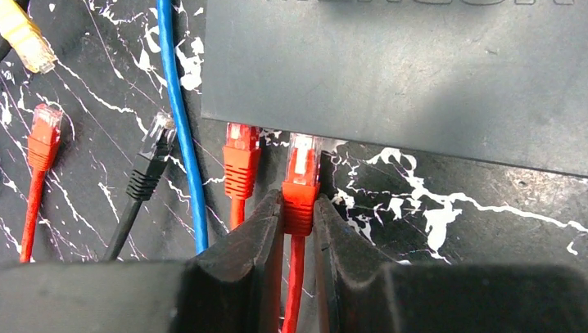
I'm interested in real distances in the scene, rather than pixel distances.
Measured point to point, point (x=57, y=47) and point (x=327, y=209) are 0.19 meters apart.
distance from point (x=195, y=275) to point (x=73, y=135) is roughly 0.21 meters
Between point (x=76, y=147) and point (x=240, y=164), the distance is 0.13 meters.
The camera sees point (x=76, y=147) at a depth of 0.21 meters.
